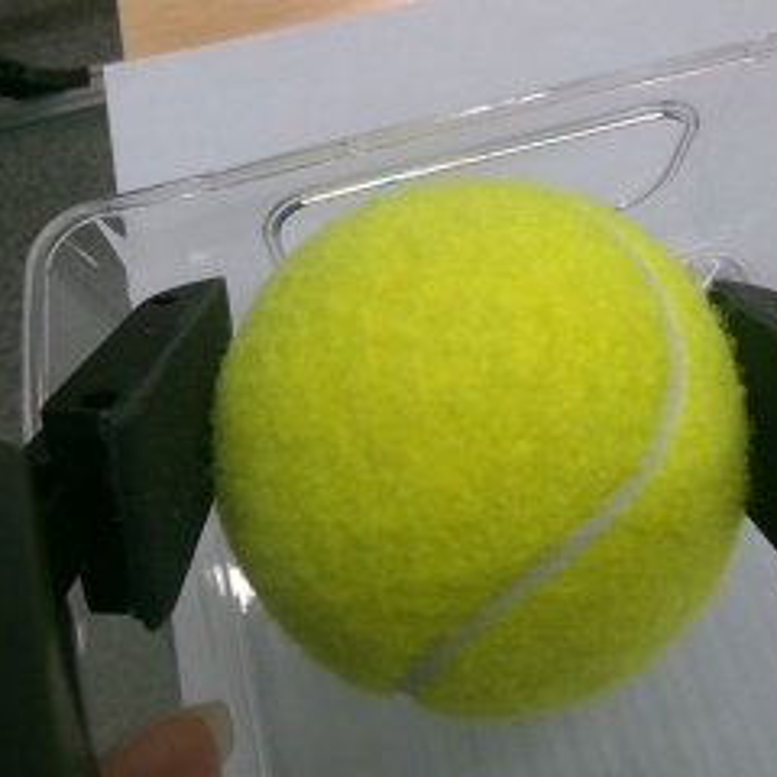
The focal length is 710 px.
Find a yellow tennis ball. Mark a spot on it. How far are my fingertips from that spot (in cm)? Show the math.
Where the fingertips would meet: pixel (451, 358), depth ≈ 10.8 cm
Yellow tennis ball: pixel (484, 445), depth ≈ 7.7 cm
Forward = object depth - fingertip depth = 7.7 - 10.8 = -3.1 cm
Right of the fingertips ≈ 0.2 cm
Down from the fingertips ≈ 1.1 cm
Distance = √(forward² + right² + down²) = √((-3.1)² + 0.2² + 1.1²) = 3.3 cm
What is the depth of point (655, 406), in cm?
8.1
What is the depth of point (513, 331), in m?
0.08
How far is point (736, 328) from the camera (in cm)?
9.9
